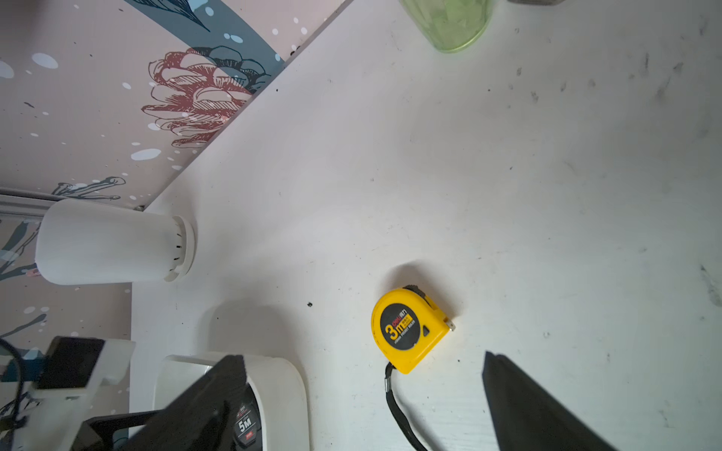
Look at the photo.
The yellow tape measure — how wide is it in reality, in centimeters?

5.8 cm

